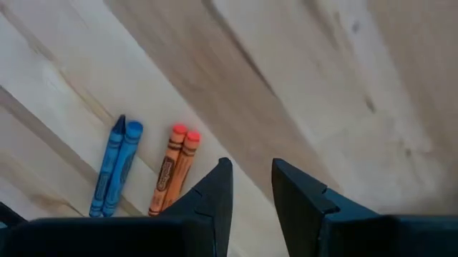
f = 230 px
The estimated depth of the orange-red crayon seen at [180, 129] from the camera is 13.6 cm.
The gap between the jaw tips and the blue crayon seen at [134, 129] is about 7.7 cm.
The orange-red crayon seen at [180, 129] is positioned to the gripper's left.
